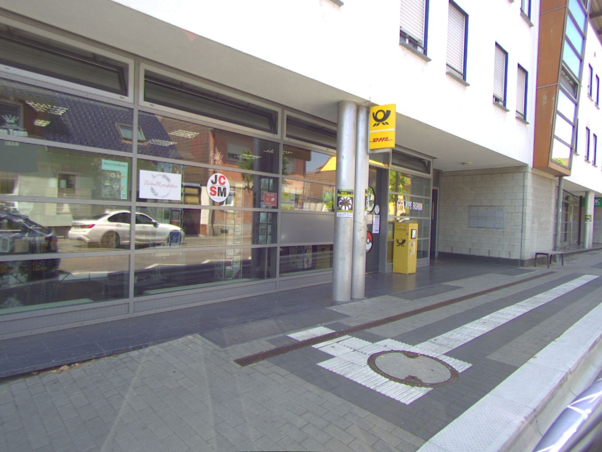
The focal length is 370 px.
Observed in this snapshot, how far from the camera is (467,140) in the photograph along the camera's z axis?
8.77 metres

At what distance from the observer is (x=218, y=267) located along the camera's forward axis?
622 centimetres

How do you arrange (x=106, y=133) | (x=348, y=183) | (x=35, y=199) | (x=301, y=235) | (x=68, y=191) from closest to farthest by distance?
1. (x=35, y=199)
2. (x=68, y=191)
3. (x=348, y=183)
4. (x=301, y=235)
5. (x=106, y=133)

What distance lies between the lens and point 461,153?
10.3m

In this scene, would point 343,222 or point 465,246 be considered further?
point 465,246

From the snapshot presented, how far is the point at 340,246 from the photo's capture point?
232 inches

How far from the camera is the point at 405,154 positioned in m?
10.6

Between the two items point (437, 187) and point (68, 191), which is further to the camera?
point (437, 187)

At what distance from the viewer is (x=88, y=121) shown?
6.55 m

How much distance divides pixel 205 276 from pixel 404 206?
17.4 feet

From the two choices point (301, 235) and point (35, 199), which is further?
point (301, 235)

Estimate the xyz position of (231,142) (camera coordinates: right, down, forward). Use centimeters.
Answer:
(-156, -180, 830)

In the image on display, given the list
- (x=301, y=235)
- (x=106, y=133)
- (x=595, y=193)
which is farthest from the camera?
(x=595, y=193)

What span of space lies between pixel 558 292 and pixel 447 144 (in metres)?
3.86

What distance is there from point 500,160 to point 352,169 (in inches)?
301

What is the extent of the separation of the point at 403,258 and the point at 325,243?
2.86 meters

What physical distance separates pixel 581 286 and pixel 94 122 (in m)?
10.2

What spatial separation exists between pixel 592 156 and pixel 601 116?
251cm

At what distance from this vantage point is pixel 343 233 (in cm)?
583

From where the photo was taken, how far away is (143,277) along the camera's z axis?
22.5 feet

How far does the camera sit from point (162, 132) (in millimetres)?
7336

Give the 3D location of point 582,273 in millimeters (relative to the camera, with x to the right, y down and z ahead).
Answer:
(7532, 1215, 10488)

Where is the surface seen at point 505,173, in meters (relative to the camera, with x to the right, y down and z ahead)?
(6.46, -1.59, 12.21)
